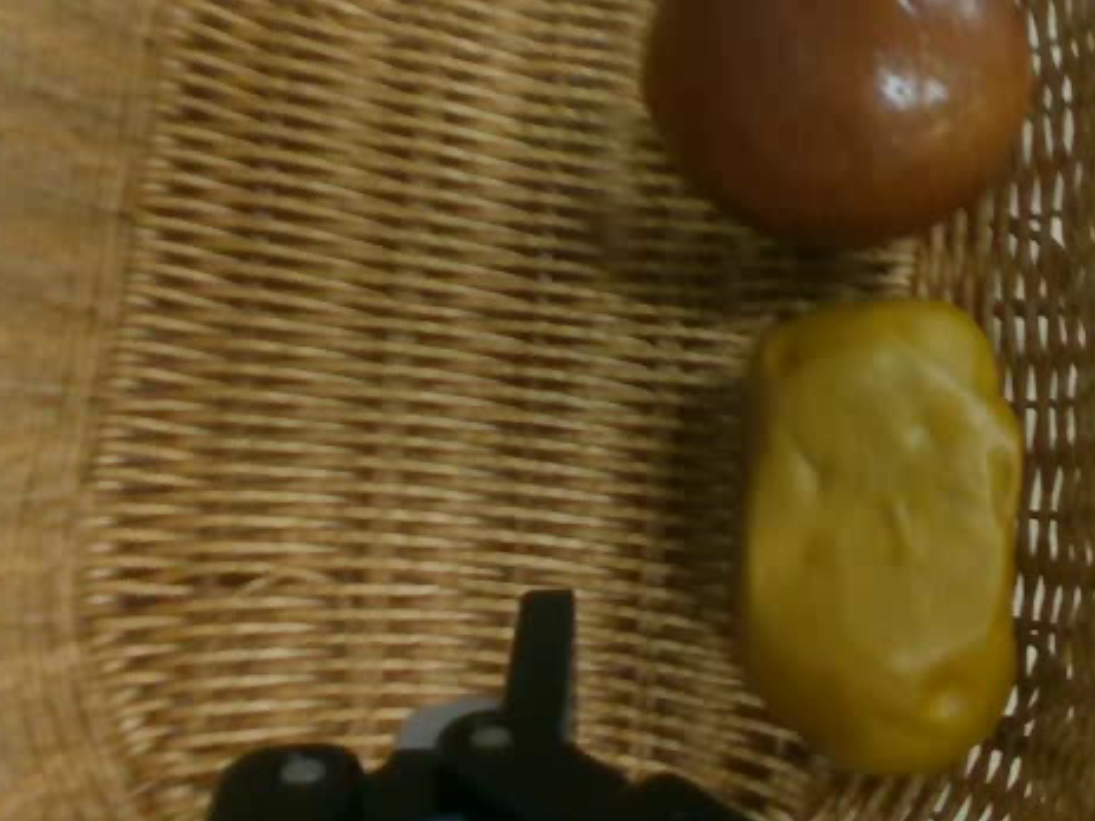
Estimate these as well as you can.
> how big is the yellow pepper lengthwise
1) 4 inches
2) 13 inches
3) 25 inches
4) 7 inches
1
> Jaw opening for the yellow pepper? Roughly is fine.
2 inches
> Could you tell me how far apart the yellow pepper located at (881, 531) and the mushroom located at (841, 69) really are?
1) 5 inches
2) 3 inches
2
